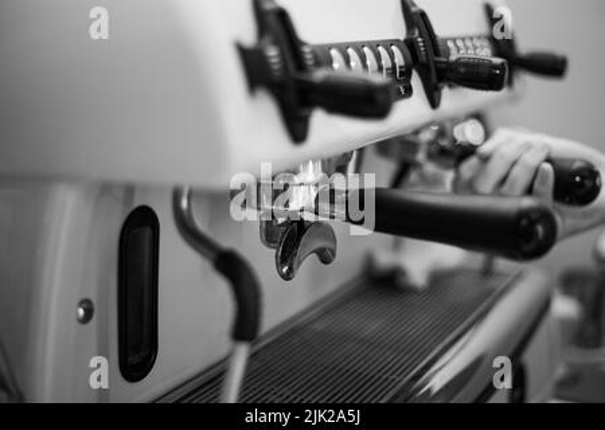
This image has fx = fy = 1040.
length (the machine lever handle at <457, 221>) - 13.8 cm.
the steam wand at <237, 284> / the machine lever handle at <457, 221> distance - 13.8 cm.
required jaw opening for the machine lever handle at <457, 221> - 2.8 cm.
